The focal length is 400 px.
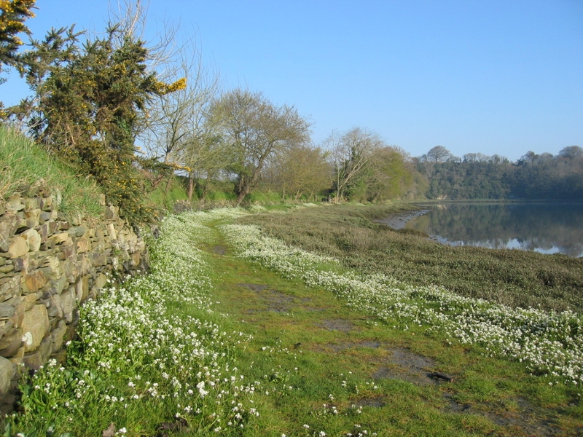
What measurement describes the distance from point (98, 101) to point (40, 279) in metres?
6.62

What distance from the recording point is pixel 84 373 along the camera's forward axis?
4.36 m

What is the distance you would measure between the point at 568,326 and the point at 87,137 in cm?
1105

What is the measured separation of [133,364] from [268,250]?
12.1 m

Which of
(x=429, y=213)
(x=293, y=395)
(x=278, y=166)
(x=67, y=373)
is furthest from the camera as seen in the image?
(x=429, y=213)

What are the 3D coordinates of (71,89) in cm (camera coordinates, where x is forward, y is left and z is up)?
(891, 486, 285)

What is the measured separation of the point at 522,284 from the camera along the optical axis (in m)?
13.8

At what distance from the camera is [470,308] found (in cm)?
973

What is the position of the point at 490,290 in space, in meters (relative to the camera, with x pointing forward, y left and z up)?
(12.29, -6.06, -2.18)

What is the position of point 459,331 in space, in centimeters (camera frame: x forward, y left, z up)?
(824, -342, -231)

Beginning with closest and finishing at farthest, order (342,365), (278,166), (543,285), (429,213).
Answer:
(342,365) → (543,285) → (278,166) → (429,213)

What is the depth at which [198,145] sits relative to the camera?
28.1m

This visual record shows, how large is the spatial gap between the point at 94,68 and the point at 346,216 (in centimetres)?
3536

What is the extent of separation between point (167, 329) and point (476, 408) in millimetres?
4531

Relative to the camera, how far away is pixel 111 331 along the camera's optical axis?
5.52 m

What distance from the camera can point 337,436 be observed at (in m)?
4.32

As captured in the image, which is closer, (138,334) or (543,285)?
(138,334)

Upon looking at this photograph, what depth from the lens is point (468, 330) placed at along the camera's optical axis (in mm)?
8391

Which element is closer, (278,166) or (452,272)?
(452,272)

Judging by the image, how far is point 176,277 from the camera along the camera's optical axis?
10.5 m

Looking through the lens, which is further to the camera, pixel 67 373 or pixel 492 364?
pixel 492 364

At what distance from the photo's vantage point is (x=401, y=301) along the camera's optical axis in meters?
10.5

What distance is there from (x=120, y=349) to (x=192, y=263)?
7.84 metres
